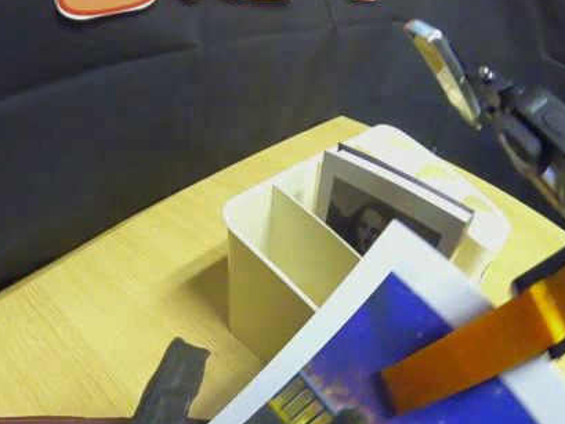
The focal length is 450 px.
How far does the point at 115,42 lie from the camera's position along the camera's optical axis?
434 mm

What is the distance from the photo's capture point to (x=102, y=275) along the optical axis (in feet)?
1.924

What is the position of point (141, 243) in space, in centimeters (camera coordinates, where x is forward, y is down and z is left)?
(65.1, 5.4, 21.5)

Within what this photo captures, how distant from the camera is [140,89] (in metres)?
0.508

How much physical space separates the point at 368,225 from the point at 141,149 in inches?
12.32

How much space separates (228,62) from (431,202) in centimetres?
36.1

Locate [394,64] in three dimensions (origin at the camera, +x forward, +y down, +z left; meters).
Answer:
(1.070, -0.434, -0.319)

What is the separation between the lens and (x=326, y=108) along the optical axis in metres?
0.939

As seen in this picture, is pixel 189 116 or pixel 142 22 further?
pixel 189 116

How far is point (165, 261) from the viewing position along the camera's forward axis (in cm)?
62.7

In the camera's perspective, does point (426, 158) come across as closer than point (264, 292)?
No

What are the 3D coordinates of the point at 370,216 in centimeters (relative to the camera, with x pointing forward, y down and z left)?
(48.1, 0.1, -9.7)

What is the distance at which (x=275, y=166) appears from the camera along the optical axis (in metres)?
0.850

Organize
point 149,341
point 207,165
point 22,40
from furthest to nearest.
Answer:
point 207,165
point 149,341
point 22,40

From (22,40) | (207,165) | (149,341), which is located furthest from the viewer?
(207,165)

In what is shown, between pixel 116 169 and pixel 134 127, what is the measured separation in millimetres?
71

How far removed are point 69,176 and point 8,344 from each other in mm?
267

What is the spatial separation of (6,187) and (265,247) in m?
0.316

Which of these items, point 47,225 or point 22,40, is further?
point 47,225

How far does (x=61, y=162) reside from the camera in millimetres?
475

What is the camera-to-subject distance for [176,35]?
49.8 centimetres

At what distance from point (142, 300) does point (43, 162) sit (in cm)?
25.0

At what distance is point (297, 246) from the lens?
51.7 centimetres
